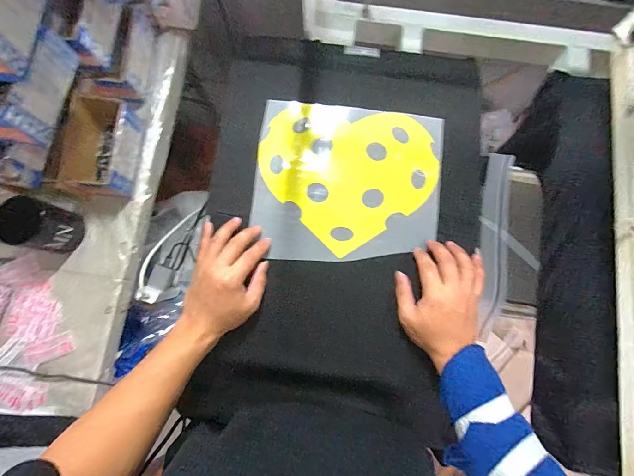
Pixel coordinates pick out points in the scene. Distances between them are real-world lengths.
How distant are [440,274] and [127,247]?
1.805 feet

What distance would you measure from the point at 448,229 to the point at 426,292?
11.0 cm

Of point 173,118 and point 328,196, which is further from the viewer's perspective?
point 173,118

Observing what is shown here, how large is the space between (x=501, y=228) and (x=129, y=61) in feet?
2.430

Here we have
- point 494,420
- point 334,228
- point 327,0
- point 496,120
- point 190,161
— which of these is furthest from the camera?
point 496,120

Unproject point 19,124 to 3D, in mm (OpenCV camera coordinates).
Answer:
(-378, -144, 407)

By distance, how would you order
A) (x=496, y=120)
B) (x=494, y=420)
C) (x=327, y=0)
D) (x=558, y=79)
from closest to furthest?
(x=494, y=420) < (x=558, y=79) < (x=327, y=0) < (x=496, y=120)

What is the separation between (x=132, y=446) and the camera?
0.339m

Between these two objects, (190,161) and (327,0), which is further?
(190,161)

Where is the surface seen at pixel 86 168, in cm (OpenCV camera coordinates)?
(-42.8, -12.9, 59.5)

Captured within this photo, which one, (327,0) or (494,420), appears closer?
(494,420)

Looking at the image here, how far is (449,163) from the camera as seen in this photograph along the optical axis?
0.494 metres

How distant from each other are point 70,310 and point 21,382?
5.45 inches

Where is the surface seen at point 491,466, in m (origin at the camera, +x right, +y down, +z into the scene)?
(0.175, 0.229, 0.320)

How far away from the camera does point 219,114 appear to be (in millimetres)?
899

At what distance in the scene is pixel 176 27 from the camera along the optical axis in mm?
646

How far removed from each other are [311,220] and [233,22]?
2.117ft

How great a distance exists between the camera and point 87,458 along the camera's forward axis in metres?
0.310

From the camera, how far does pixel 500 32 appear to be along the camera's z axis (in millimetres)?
678

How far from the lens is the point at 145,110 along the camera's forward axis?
638 mm

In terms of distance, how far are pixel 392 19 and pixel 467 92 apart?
0.963 ft

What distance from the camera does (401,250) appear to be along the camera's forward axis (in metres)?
0.466

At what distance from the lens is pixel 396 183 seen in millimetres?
486
